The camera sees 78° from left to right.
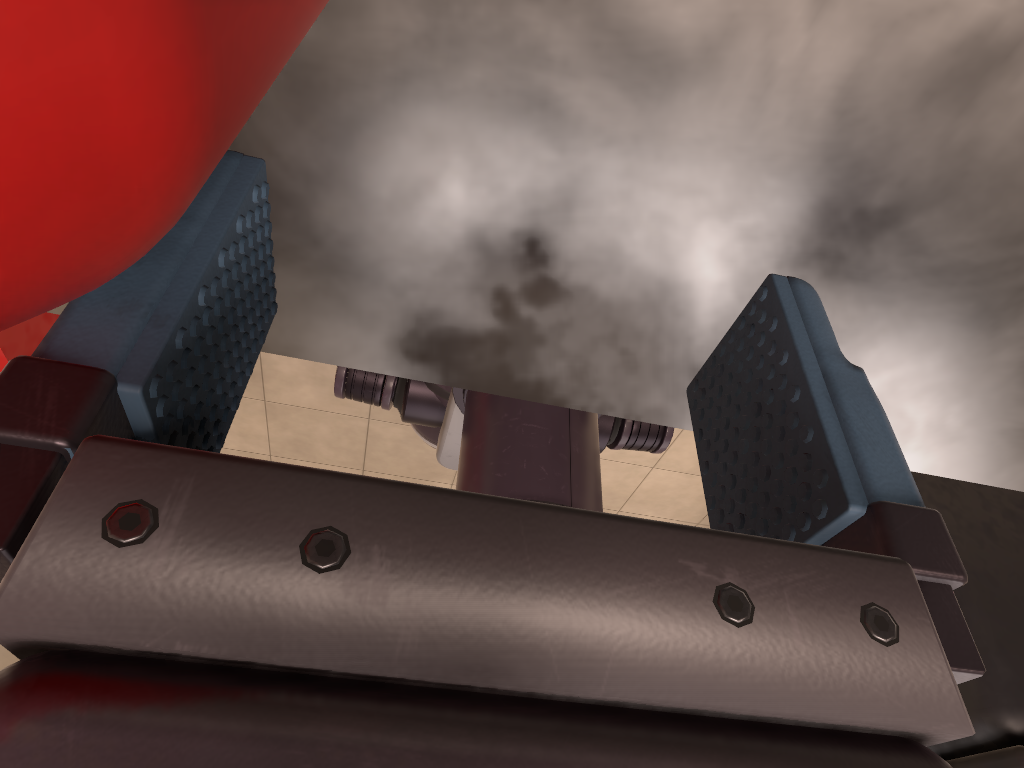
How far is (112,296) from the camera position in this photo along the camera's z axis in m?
0.082

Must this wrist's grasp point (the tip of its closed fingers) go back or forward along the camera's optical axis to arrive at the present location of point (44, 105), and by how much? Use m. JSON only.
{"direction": "back", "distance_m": 0.082}

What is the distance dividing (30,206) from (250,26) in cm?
3.4

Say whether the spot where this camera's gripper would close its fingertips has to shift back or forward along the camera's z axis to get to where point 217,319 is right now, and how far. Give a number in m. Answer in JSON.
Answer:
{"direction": "back", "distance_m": 0.032}

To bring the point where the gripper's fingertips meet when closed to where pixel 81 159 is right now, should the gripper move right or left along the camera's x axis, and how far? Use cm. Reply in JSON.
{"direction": "left", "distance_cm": 3.5}

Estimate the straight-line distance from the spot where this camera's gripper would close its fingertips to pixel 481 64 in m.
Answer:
0.100

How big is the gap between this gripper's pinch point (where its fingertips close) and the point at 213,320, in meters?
0.057

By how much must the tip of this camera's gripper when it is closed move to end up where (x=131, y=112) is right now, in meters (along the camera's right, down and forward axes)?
(-0.032, -0.004, -0.076)

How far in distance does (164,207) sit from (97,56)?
0.018 m

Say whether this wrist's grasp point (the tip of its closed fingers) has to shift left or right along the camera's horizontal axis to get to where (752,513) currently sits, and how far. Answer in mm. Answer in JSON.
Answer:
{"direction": "right", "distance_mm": 43}

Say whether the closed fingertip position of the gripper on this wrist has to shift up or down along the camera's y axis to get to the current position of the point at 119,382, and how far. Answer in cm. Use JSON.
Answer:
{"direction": "down", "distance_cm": 1.9}

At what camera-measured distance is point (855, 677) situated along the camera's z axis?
0.066m

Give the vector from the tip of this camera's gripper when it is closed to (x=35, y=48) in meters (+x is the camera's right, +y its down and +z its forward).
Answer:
(-0.034, -0.005, -0.084)

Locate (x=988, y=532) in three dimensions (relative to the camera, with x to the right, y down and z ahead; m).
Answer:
(0.967, 0.301, 1.279)

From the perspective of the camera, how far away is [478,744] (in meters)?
0.053

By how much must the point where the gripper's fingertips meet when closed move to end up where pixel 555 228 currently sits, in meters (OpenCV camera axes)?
(0.017, -0.039, 0.106)

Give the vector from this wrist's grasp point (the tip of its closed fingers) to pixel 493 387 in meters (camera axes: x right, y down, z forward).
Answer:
(-0.009, 0.021, 0.180)

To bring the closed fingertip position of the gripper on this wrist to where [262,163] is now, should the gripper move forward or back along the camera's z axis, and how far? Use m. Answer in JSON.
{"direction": "back", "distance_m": 0.023}

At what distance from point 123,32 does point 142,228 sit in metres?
0.020

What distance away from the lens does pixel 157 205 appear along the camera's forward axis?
0.211 ft
